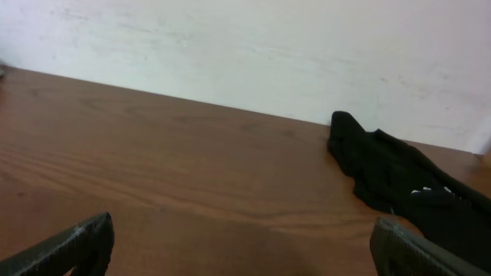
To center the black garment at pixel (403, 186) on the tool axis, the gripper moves 24.7 cm to the right and 16.0 cm down.
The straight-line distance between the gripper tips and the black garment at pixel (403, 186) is 39.7 cm.
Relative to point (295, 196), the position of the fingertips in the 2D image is lower.
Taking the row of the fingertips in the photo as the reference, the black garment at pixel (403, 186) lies above it.
